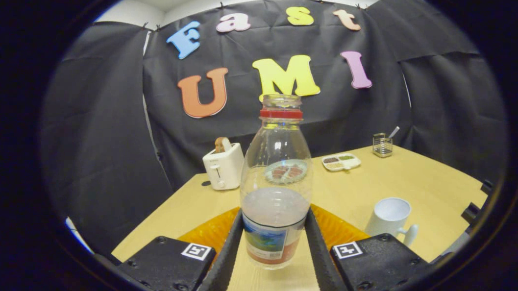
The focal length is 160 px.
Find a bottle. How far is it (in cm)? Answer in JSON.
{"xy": [275, 183], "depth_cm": 10.3}
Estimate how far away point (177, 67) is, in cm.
78.0
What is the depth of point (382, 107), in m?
0.886
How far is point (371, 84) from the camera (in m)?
0.844
